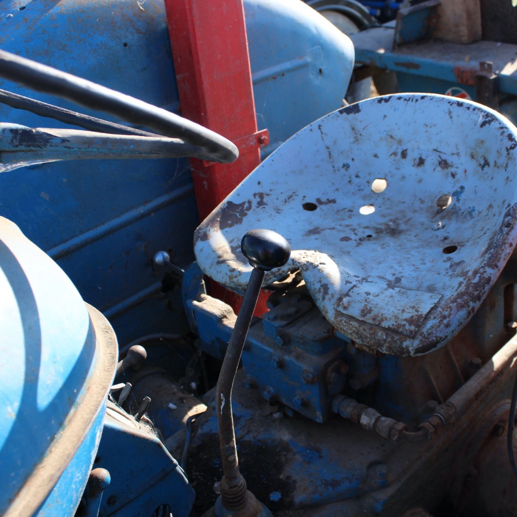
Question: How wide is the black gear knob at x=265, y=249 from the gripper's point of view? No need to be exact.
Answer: about 0.05 m

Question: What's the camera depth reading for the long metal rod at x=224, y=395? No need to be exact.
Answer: about 0.89 m

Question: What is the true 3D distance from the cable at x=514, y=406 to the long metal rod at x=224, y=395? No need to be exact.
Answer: about 0.43 m

